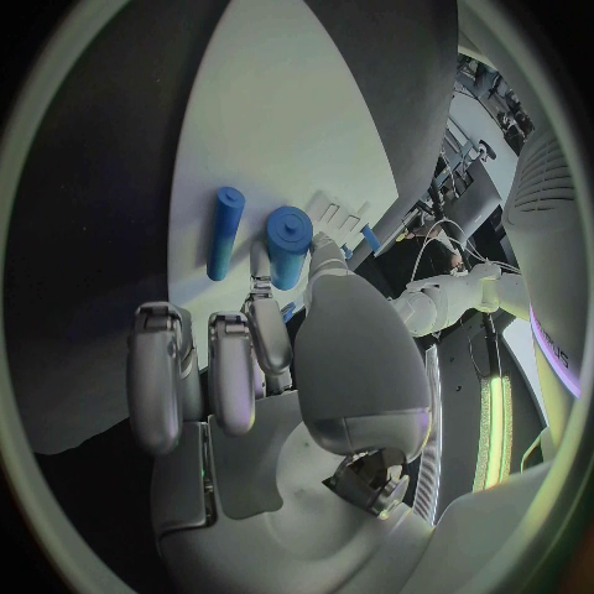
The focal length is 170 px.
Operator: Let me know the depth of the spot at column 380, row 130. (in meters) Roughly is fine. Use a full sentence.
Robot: Along the camera's viewing axis, the spot at column 380, row 130 is 0.11 meters out.
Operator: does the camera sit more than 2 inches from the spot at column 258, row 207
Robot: Yes.
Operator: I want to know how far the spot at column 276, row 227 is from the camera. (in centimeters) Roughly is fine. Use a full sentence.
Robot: The spot at column 276, row 227 appears at a camera distance of 11 centimeters.
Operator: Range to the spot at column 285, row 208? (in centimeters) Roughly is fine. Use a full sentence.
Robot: In camera coordinates, the spot at column 285, row 208 has a depth of 11 centimeters.
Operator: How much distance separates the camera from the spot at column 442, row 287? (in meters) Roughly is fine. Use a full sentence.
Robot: The spot at column 442, row 287 appears at a camera distance of 0.31 meters.
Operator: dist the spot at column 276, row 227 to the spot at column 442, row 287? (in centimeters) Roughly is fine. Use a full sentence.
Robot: The distance of the spot at column 276, row 227 from the spot at column 442, row 287 is about 43 centimeters.
